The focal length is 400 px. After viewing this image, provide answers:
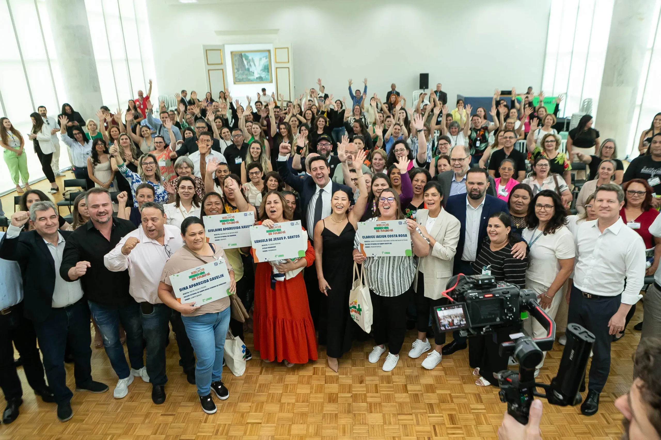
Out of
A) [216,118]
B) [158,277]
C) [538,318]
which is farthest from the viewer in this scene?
[216,118]

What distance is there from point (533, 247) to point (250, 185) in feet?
9.90

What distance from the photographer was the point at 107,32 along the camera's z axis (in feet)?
46.3

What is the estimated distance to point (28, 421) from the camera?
323cm

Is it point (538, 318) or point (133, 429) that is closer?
point (538, 318)

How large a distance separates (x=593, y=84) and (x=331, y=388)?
13.3m

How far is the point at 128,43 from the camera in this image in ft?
51.1

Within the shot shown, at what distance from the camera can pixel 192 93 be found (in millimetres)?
13195

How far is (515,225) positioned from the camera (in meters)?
3.56

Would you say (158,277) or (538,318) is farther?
(158,277)

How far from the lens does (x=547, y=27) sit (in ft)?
50.7

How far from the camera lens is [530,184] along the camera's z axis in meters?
4.51

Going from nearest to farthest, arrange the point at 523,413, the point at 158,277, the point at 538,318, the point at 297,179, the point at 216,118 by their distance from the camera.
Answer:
the point at 523,413 < the point at 538,318 < the point at 158,277 < the point at 297,179 < the point at 216,118

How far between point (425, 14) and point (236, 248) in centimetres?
1555

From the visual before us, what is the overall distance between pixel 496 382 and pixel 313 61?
15743 mm

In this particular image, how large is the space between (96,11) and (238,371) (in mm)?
14664

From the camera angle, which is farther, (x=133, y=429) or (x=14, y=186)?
(x=14, y=186)

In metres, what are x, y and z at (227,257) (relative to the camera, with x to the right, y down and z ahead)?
(-0.96, 0.35, 3.71)

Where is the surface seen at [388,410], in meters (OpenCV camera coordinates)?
(0.48, 1.57, 3.27)

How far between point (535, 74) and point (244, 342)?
16649 millimetres

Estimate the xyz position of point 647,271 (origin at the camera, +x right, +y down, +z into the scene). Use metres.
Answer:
(2.95, 0.48, 3.69)

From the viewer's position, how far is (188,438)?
3047 mm

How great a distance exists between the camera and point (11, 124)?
854cm
